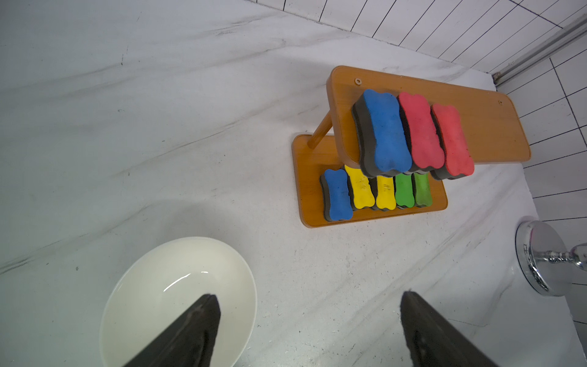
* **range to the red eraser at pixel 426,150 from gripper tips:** 6 in
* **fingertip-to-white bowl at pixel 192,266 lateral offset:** left 5 in
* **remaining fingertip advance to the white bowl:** 4 in
